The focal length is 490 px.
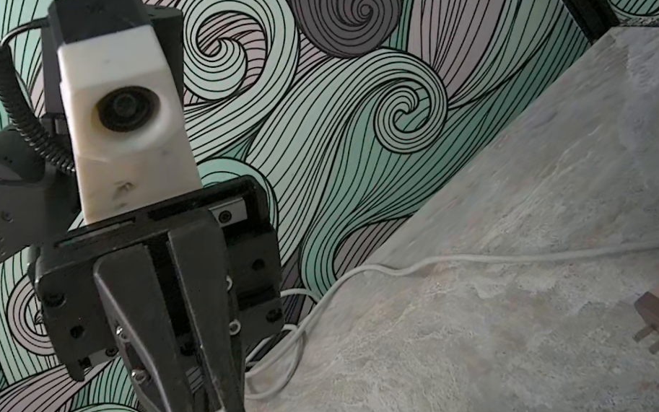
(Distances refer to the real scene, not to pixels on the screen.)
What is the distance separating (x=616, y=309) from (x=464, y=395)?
13.2 centimetres

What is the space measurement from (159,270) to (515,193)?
49.8 centimetres

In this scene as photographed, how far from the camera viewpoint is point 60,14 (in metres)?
0.135

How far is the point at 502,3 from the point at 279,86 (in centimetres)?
30.8

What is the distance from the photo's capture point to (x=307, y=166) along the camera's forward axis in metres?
0.697

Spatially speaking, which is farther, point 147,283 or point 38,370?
point 38,370

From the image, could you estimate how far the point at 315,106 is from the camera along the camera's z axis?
67.2 centimetres

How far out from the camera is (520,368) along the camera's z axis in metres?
0.446

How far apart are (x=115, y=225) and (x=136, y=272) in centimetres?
2.4

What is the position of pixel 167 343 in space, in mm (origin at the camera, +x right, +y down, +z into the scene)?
(-51, 40, 147)

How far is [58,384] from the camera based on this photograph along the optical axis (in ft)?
2.320

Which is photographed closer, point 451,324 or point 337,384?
point 451,324

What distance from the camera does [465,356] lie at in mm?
486

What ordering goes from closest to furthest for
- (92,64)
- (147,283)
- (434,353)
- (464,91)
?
(92,64), (147,283), (434,353), (464,91)

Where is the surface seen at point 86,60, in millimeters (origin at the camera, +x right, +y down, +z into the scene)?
(-74, -42, 135)

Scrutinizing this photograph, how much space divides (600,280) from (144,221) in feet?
1.302

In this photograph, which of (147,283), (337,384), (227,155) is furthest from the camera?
(227,155)

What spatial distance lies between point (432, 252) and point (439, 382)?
0.169 meters

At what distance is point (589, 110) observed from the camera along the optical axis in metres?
0.606

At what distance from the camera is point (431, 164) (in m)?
0.742

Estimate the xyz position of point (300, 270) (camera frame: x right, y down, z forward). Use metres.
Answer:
(-0.049, 0.090, 0.747)

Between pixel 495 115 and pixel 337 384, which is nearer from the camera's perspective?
pixel 337 384

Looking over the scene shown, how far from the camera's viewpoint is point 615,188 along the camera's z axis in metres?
0.511
